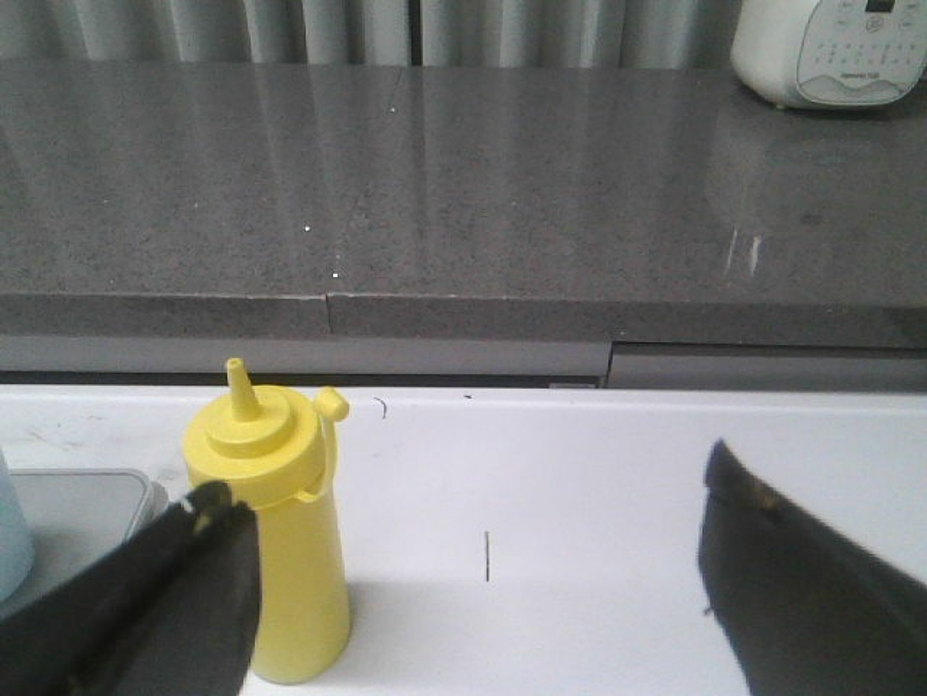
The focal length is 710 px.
the bottle at pixel (265, 441) lateral offset from jaws: 3 inches left
the bottle at pixel (265, 441) range from camera: 12 inches
